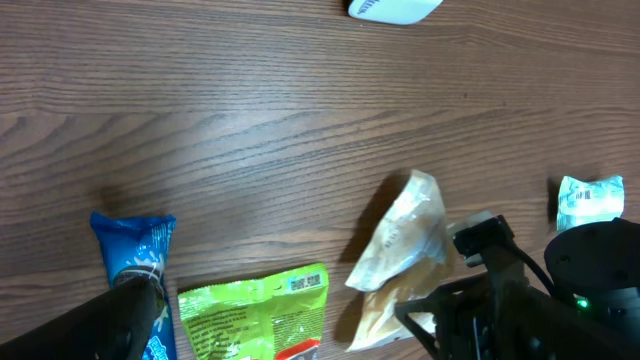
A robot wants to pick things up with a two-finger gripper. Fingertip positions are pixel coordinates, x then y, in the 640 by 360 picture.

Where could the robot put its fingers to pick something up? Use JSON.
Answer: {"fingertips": [[77, 211], [178, 264]]}

